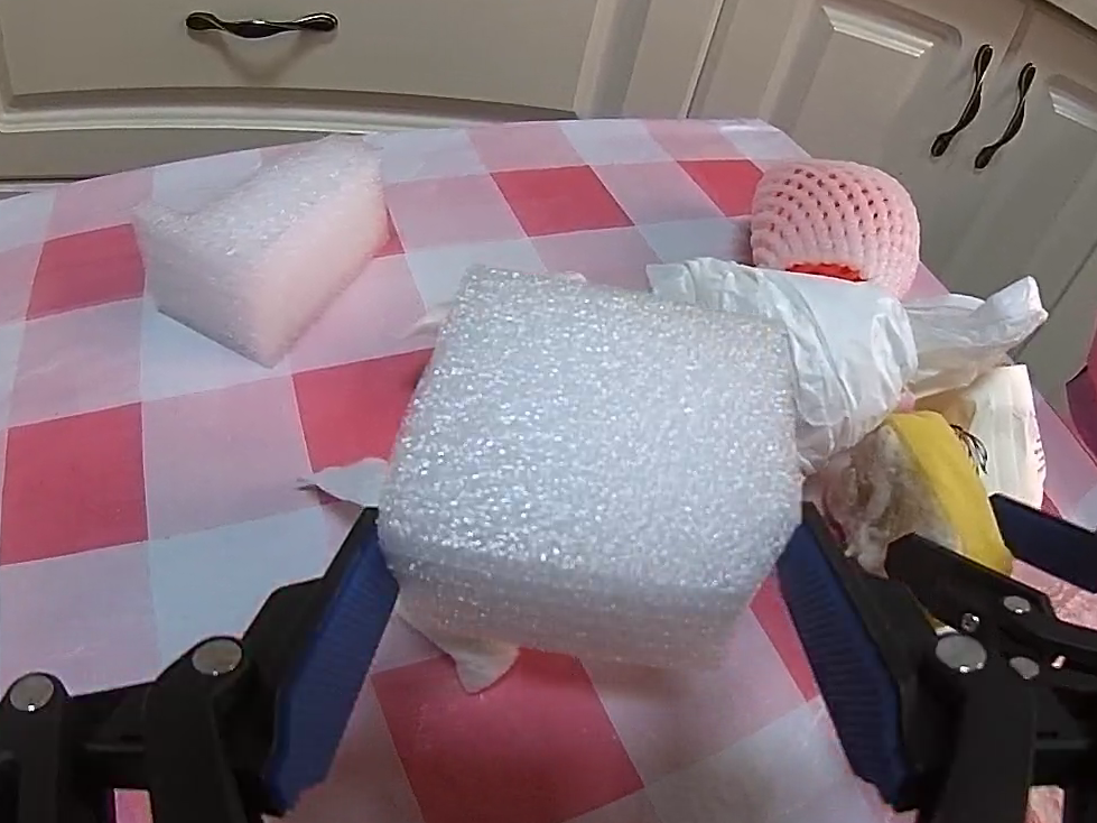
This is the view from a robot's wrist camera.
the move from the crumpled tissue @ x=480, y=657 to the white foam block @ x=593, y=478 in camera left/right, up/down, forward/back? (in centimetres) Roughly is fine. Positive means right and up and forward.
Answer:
[3, 6, -6]
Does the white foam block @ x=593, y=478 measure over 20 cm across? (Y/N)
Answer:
N.
